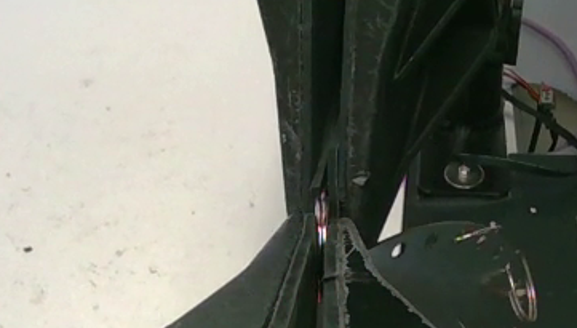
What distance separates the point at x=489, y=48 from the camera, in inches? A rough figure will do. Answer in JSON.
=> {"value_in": 7}
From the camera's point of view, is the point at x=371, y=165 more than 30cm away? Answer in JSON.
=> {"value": false}
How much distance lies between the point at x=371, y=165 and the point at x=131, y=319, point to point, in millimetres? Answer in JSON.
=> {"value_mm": 367}
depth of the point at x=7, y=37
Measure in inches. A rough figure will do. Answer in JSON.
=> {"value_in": 31}
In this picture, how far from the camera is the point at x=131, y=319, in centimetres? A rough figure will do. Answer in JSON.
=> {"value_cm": 48}
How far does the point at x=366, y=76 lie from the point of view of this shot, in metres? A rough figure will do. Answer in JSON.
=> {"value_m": 0.15}
